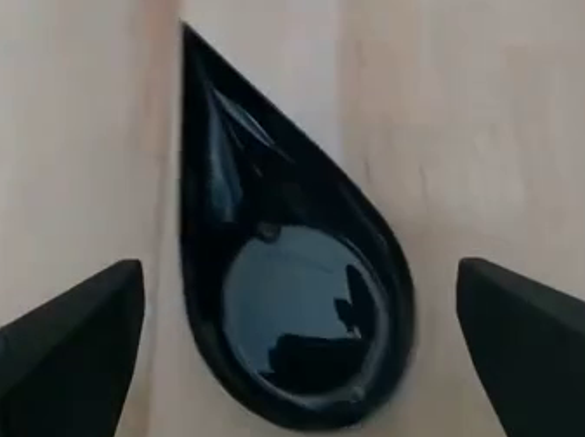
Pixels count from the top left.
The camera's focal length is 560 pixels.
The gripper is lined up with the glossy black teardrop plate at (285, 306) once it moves 2 millimetres to the left and 20 millimetres down.
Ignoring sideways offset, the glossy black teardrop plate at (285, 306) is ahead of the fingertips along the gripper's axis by 26 millimetres.
